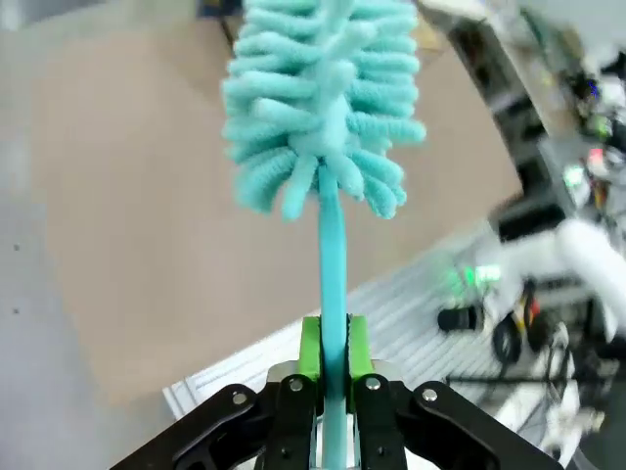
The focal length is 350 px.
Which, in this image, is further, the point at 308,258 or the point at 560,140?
the point at 560,140

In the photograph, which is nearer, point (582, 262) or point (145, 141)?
point (145, 141)

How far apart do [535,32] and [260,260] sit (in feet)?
6.453

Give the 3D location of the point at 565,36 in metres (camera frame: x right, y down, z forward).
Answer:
(1.879, -1.518, 1.842)

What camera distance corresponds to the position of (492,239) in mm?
1072

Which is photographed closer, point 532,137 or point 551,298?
point 551,298

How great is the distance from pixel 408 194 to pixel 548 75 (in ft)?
6.215

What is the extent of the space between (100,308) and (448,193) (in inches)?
29.63

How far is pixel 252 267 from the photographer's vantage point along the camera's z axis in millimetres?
541

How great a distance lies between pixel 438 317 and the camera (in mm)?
890

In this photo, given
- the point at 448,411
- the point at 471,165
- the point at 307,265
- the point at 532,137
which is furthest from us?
the point at 532,137

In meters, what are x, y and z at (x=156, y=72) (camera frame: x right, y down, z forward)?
(-0.273, -0.291, 0.528)

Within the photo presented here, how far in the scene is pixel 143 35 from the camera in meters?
0.524

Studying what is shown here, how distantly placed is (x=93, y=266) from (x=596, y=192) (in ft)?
8.541

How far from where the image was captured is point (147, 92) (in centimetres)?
51.4

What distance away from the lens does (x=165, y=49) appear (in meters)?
0.542

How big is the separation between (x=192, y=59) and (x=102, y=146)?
0.235m

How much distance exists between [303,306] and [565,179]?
1826mm

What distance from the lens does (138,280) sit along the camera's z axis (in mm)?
456

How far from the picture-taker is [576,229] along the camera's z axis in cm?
69.5

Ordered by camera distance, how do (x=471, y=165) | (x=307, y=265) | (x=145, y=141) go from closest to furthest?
1. (x=145, y=141)
2. (x=307, y=265)
3. (x=471, y=165)

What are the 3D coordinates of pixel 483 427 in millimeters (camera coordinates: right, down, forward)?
(47, 51, 80)

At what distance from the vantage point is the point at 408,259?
693 millimetres
